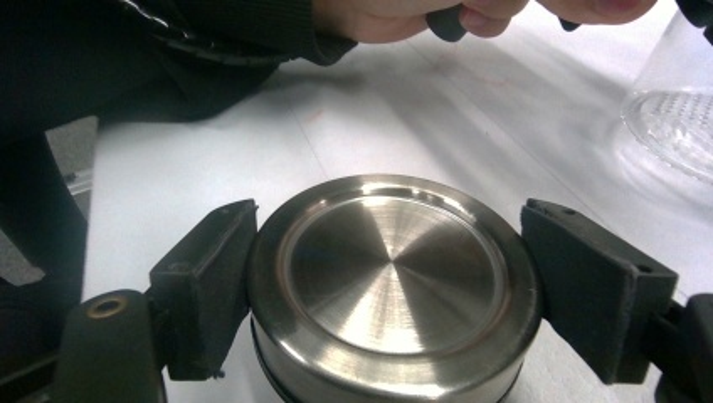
What distance is there between the surface at (271,20) and the surface at (379,126)? [inches]
Around 3 inches, point to point.
Camera-to-round steel lid at (392,291) range? [inches]
The round steel lid at (392,291) sits about 3 inches away.
For the surface at (444,269) and the white bench at (421,118), which is farther from the camera?
It would be the white bench at (421,118).
depth of the dark sleeve at (167,57)
[inches]
It's roughly 7 inches from the lens.
Given the surface at (412,204) and the surface at (271,20), return the one farther from the camera.
The surface at (271,20) is the more distant one.
What distance is the surface at (160,109) from the camera at? [inches]
The camera is 8 inches from the surface at (160,109).
